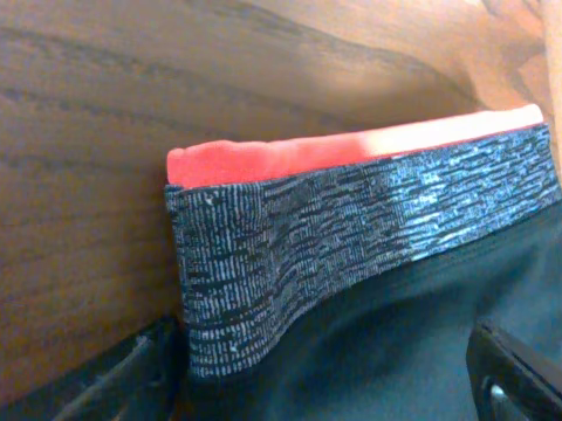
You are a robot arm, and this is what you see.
How far is the black fabric at pixel column 364, row 363 laterally from where the fingertips are in metres? Answer in JSON. Use signs: + is left.
Answer:
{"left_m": -0.012}
For the grey waistband at pixel column 283, row 239, give the up-or-down offset from the gripper's boresight in the wrist image. Answer in metres. Answer in JSON. Positive means up.
Answer:
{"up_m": 0.027}
To aim the TCP right at the black fabric at pixel column 364, row 363, is that up or down in the image? Answer in JSON.
Answer:
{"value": "down"}
Along the tool's pointing axis, how far past the tip is the grey waistband at pixel column 283, row 239 in metres? Answer in JSON.
Answer:
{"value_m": 0.007}
For alignment with the grey waistband at pixel column 283, row 239, what lateral step should the arm take in metres? Answer in JSON. Count left as positive.
Answer:
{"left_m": 0.009}
Forward distance along the tool axis, fingertips to the black fabric at pixel column 364, row 363 in metres? Answer in JSON.
Answer:
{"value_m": 0.009}
